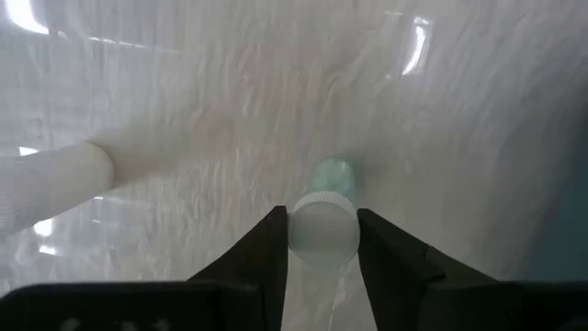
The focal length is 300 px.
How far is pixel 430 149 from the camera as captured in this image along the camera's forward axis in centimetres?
15.6

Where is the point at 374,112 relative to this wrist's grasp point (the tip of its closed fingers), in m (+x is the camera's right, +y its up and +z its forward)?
(0.030, 0.048, 0.045)

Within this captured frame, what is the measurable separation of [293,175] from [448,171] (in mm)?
84

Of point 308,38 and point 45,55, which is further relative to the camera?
point 45,55

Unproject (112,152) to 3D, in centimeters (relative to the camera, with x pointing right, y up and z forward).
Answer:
(-11.6, 1.0, 18.6)

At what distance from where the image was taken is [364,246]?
96 mm

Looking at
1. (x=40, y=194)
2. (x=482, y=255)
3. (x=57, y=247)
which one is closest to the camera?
(x=40, y=194)

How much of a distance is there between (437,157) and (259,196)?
102 mm

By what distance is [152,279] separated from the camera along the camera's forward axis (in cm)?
21.3

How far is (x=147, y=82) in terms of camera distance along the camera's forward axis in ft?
0.554

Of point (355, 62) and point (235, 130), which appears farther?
point (235, 130)

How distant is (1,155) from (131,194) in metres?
0.098

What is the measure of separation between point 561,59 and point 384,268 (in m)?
0.136

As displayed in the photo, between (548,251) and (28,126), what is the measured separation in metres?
0.323

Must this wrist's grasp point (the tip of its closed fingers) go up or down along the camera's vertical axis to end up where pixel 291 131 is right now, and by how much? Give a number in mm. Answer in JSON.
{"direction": "up", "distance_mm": 39}

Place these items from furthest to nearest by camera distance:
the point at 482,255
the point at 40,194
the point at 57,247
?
1. the point at 57,247
2. the point at 482,255
3. the point at 40,194

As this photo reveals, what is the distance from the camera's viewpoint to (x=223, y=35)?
15.5 centimetres

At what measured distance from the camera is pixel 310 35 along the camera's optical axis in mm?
148

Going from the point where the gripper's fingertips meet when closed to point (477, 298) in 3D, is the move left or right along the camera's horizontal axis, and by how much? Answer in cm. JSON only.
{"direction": "right", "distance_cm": 1.8}

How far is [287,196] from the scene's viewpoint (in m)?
0.176

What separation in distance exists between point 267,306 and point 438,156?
0.126 meters

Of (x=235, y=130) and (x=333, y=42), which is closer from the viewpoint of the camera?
(x=333, y=42)

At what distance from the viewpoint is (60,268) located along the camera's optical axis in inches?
8.83

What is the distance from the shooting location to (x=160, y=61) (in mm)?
164

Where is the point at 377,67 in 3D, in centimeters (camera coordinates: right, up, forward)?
(4.0, 5.0, 14.8)

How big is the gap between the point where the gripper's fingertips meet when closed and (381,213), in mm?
73

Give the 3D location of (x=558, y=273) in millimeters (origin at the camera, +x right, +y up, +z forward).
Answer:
(146, -59, 164)
